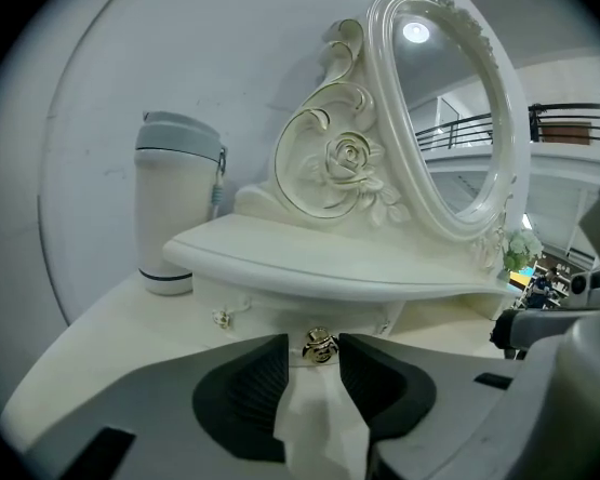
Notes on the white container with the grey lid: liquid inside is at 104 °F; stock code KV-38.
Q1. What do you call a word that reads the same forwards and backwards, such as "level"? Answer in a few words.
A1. A palindrome

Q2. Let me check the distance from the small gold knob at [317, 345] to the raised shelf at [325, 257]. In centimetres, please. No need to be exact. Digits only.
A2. 6

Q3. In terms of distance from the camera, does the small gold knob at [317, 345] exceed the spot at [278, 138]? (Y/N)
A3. N.

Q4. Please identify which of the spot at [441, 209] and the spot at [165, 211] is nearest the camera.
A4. spot at [165, 211]

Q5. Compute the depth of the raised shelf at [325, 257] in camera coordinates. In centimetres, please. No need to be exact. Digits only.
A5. 11

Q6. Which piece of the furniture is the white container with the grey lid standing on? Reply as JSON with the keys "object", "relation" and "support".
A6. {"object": "white container with grey lid", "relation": "on", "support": "cream tabletop"}

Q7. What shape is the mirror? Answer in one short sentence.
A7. The mirror is oval.

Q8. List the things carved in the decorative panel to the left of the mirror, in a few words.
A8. A rose, leaves and curling scrolls

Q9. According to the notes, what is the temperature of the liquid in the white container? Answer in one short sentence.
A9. The liquid in the white container is at 104 °F.

